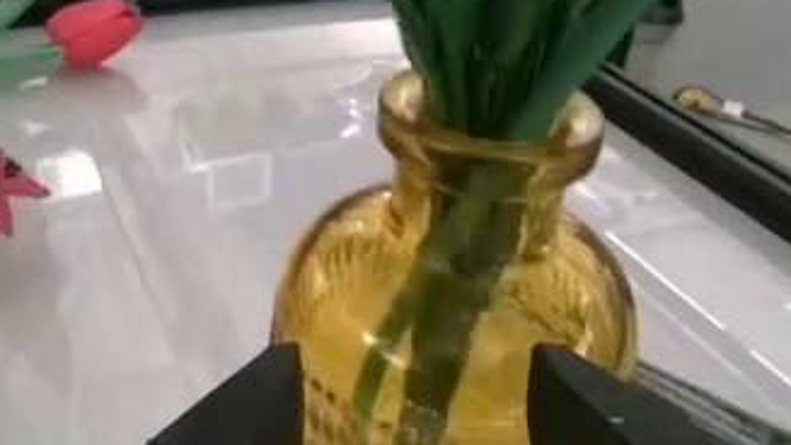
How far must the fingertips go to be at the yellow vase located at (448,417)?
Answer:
1.2 cm.
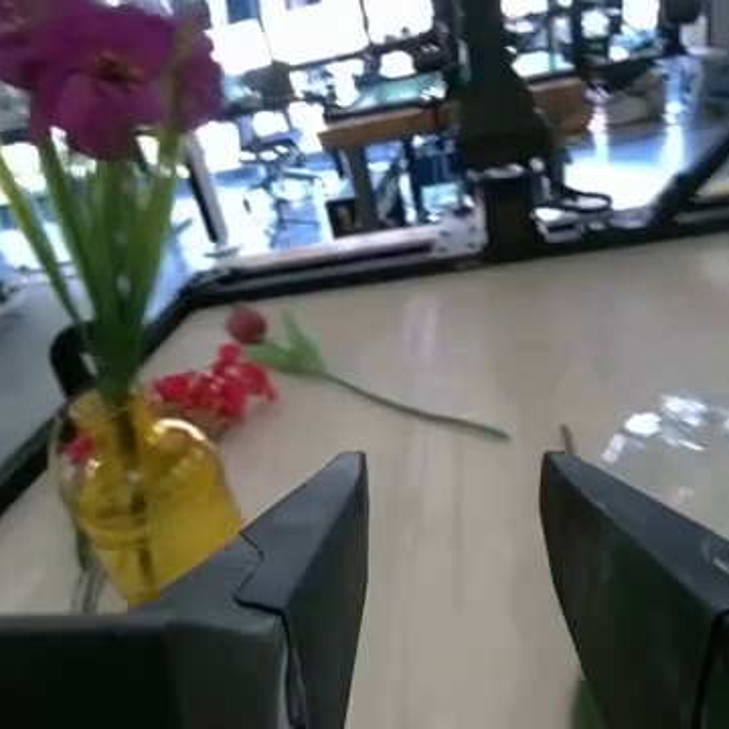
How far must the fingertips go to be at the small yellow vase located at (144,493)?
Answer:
19.8 cm.
